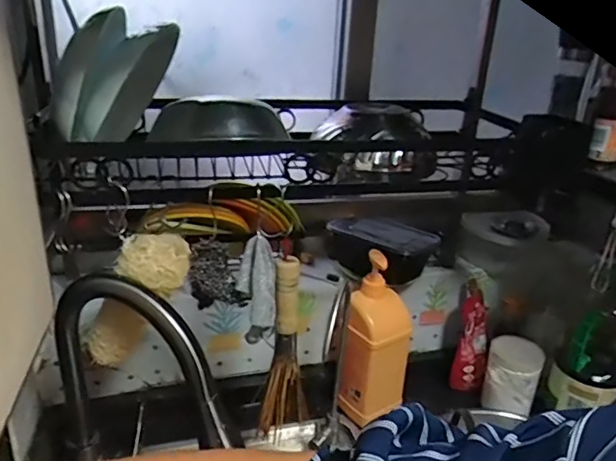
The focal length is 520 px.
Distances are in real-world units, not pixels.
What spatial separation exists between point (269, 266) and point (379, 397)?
1.174 ft

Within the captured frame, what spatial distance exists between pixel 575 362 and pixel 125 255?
2.273ft

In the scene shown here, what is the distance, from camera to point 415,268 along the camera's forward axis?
2.877 feet

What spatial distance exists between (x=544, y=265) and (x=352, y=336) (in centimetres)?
35.7

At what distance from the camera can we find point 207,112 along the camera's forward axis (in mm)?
600

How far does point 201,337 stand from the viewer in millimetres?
847

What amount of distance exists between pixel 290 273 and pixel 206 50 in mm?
460

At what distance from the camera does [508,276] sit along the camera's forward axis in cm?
93.5

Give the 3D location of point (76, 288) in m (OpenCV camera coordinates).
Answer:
(-0.259, 0.065, 0.586)

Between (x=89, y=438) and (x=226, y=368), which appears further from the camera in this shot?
(x=226, y=368)

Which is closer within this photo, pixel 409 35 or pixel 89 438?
pixel 89 438

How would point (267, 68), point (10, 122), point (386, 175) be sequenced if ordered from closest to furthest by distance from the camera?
point (10, 122) → point (386, 175) → point (267, 68)

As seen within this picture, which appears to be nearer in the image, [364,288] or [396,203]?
[364,288]

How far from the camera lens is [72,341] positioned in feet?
2.077

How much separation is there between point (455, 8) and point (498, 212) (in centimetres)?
33.3

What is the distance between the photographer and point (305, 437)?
0.844 meters

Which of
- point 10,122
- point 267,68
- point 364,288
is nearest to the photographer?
point 10,122

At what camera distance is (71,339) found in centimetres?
63.0

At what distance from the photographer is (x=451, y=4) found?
0.763m

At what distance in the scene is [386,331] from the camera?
802mm

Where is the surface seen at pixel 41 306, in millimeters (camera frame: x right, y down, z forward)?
(-260, 74, 511)

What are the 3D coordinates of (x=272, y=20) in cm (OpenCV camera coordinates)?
(-5.9, -34.6, 86.2)

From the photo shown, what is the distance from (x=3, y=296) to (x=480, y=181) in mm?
515
